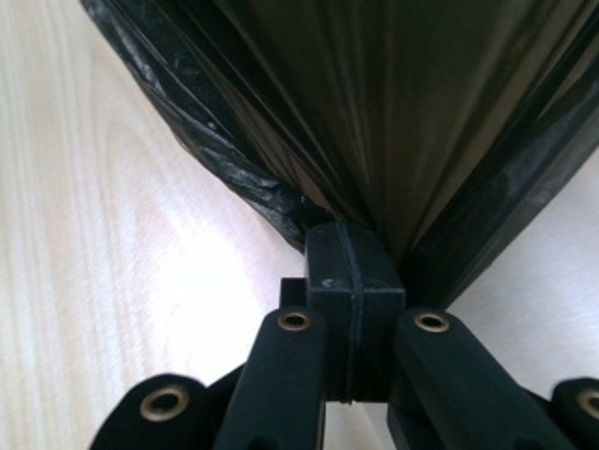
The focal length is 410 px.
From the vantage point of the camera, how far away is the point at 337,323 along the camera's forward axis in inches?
3.04

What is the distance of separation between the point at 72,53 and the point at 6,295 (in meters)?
0.108

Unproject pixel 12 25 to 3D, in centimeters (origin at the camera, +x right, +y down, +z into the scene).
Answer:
(-13.8, -9.6, 19.2)

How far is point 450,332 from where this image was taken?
0.068 meters

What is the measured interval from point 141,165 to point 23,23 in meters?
0.116

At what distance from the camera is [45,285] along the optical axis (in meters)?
0.131

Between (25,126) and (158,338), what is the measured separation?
111mm

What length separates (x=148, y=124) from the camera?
152mm

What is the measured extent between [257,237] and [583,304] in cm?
9.0

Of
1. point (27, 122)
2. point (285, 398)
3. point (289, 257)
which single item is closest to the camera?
point (285, 398)

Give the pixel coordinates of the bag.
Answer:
(386, 92)

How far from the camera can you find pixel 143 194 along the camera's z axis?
0.139 metres

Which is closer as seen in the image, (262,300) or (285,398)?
(285,398)

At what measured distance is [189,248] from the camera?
0.128 meters

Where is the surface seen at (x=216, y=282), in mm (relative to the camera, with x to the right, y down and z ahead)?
(-25, 17, 122)

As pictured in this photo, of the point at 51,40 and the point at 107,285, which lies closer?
the point at 107,285

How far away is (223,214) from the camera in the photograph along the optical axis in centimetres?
13.1

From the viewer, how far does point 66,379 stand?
11.7 centimetres
